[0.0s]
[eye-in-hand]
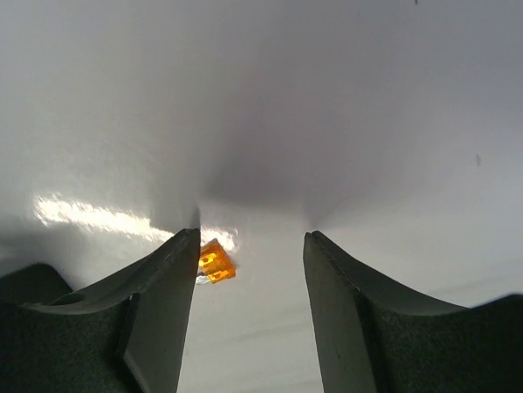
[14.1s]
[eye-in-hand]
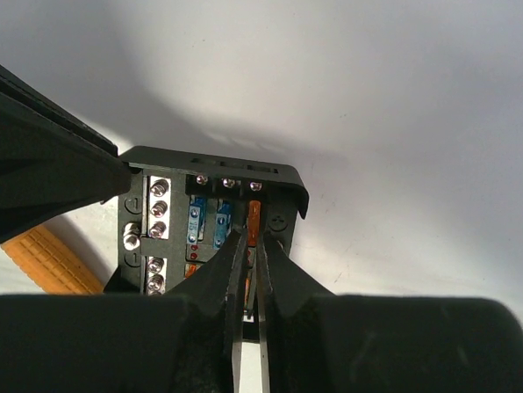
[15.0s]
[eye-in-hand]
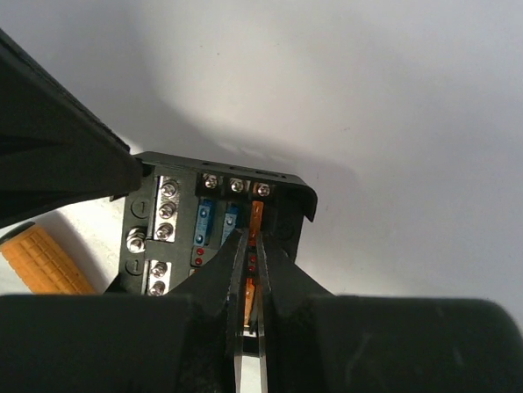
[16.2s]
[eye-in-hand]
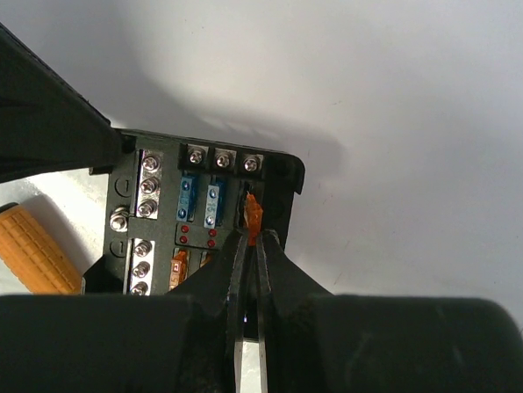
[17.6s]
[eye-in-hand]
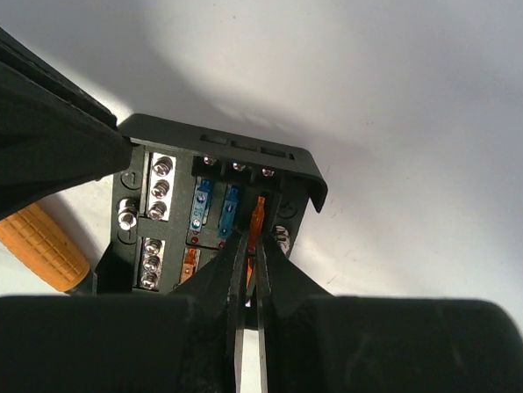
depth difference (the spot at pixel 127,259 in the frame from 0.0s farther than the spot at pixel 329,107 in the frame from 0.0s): 2.2 centimeters
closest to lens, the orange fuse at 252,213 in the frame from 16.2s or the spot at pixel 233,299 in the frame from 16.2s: the spot at pixel 233,299 in the frame from 16.2s
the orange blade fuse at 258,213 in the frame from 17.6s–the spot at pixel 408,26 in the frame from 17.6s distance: 9.7 centimeters
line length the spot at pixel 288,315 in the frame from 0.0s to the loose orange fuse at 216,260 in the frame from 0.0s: 5.4 centimeters
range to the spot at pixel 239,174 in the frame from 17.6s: 14.5 centimeters
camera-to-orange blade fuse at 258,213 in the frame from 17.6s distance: 14.9 centimeters
